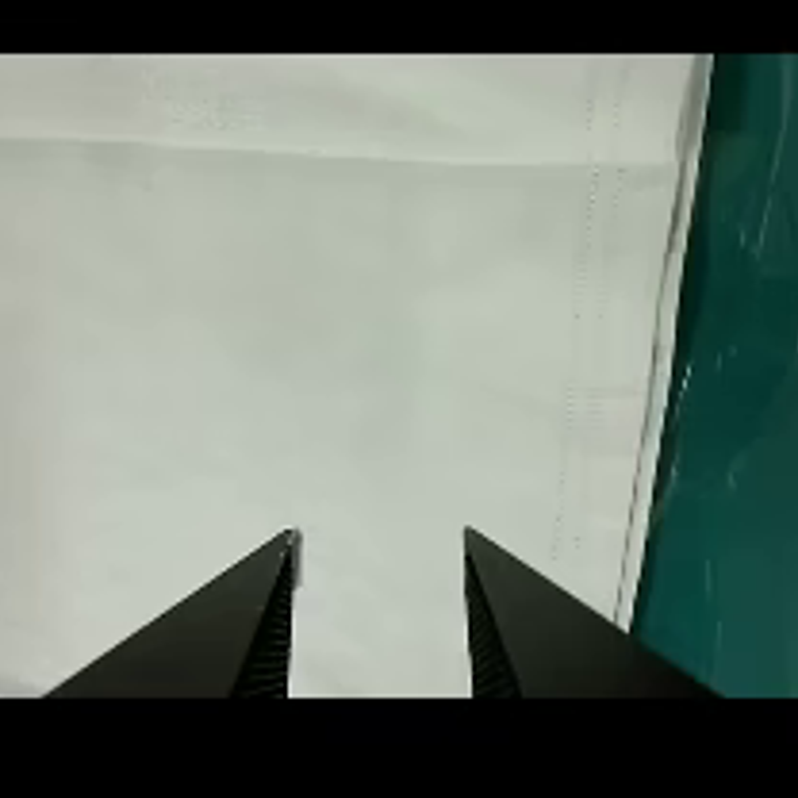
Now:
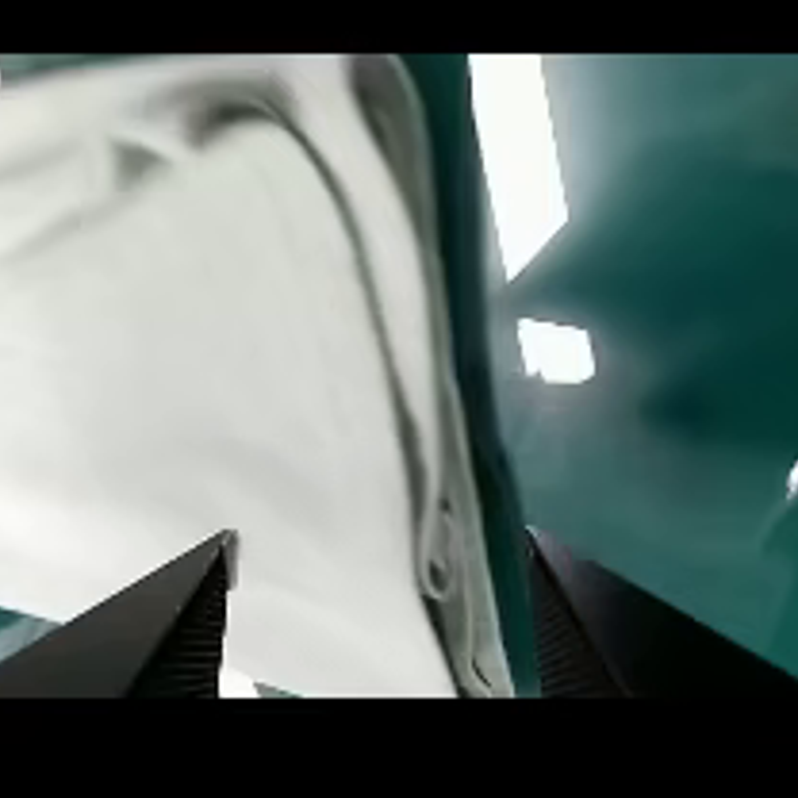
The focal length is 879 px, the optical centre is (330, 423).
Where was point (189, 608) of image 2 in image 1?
on the gripper
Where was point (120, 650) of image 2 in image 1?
on the gripper
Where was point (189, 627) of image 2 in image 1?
on the gripper
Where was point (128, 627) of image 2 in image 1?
on the gripper
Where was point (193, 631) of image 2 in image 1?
on the gripper
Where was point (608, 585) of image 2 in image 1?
on the gripper
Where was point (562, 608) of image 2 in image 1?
on the gripper
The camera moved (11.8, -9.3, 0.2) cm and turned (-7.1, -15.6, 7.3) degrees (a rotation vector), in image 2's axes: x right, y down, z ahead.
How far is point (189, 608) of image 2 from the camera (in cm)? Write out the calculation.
Same point in image 1: it moves with the camera, so can't triangulate
Estimated depth ≈ 13.9 cm
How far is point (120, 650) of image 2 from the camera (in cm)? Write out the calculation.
Same point in image 1: it moves with the camera, so can't triangulate
Estimated depth ≈ 11.7 cm
